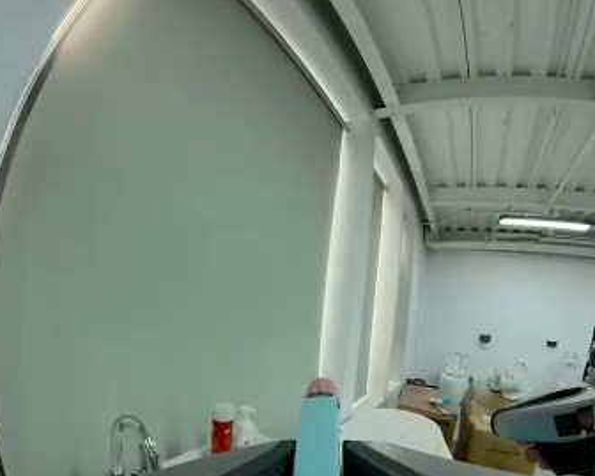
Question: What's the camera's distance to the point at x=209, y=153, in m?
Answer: 0.930

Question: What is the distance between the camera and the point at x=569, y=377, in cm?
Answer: 248.7

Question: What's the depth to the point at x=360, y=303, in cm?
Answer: 161.9

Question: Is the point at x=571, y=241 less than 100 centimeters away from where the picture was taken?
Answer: No.

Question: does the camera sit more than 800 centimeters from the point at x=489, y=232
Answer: No.

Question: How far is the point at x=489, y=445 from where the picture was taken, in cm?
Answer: 125.3

